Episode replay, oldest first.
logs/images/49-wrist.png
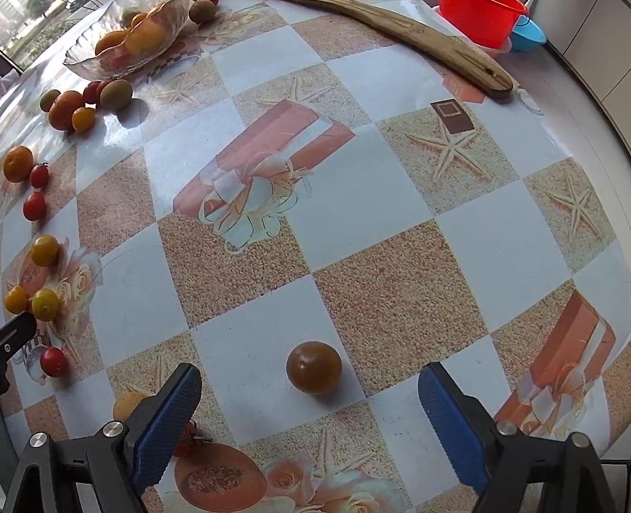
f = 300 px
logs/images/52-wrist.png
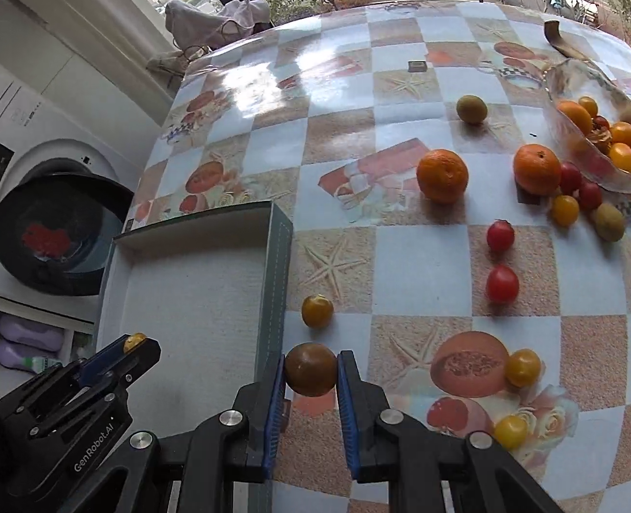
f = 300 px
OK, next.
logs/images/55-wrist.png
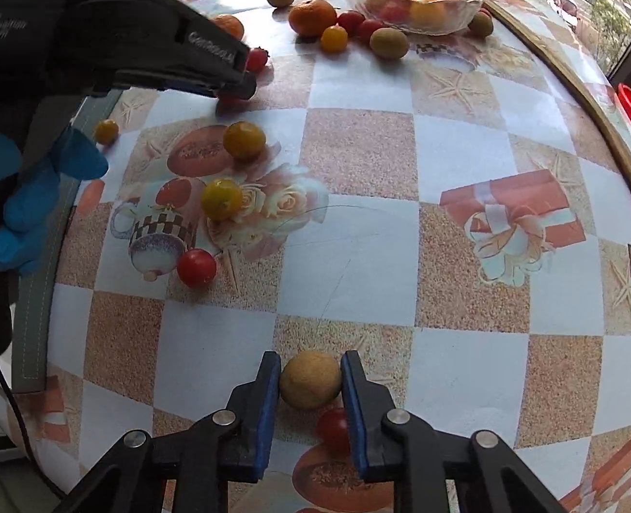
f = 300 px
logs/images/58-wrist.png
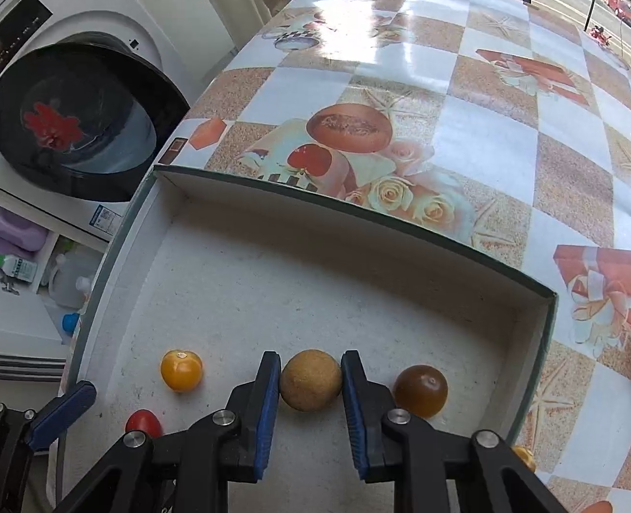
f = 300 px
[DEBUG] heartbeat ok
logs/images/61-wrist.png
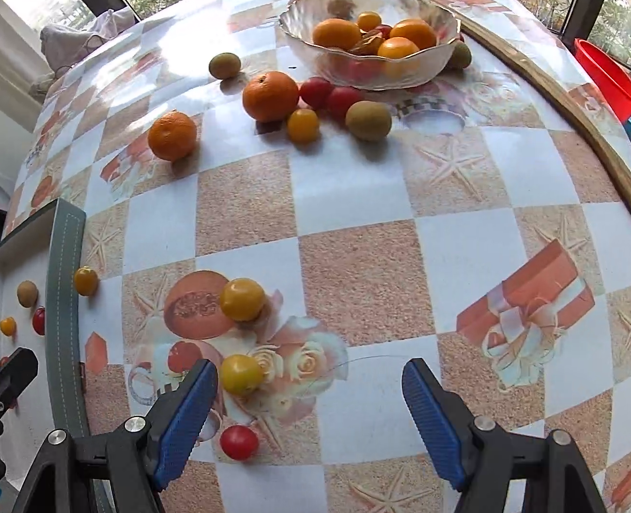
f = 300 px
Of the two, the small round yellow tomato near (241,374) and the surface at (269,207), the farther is the surface at (269,207).
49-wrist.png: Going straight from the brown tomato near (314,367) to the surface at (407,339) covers 4.5 cm.
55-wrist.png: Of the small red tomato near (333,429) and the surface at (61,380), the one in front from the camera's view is the small red tomato near (333,429).
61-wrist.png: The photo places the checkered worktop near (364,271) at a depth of 15.5 cm.
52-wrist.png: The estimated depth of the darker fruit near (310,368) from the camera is 10.6 cm.
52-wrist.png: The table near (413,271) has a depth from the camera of 18.9 cm.
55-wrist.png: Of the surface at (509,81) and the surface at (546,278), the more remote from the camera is the surface at (509,81).
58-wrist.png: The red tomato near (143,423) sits 11.8 cm from the camera.
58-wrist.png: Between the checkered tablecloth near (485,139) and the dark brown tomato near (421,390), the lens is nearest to the dark brown tomato.
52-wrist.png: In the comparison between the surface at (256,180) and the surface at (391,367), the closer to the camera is the surface at (391,367).
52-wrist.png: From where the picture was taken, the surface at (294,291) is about 21.4 cm away.
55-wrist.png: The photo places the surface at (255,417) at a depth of 7.5 cm.
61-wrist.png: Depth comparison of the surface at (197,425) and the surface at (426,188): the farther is the surface at (426,188).
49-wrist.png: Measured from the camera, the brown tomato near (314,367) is 10.9 cm away.
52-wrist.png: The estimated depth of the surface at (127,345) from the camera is 17.1 cm.
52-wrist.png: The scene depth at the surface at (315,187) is 24.1 cm.
